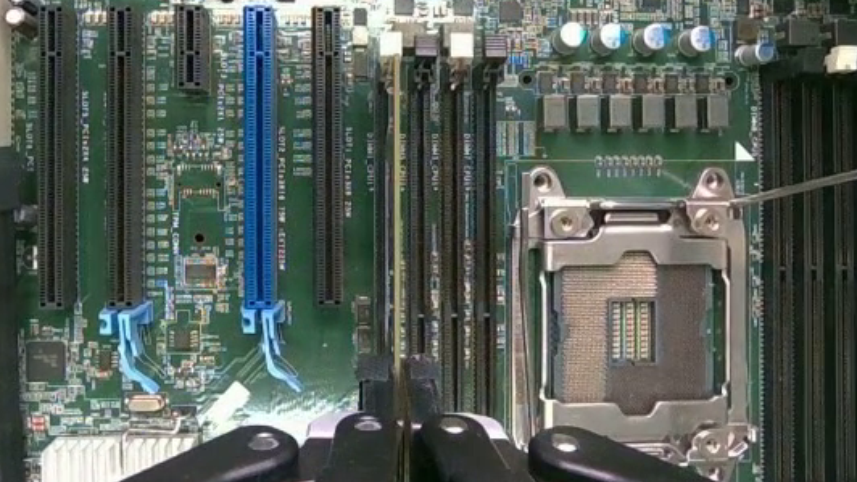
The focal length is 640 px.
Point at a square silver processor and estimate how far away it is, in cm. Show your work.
Pixel: (630, 284)
Edges: (511, 324), (746, 324)
Apparent size = 746 − 511 = 235 px
True size ≈ 7.6 cm
Distance from the camera = focal length × true size / apparent size = 640 × 7.6 / 235 = 20.7 cm
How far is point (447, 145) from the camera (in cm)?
19.7
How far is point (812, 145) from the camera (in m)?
0.202
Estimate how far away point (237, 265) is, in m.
0.196
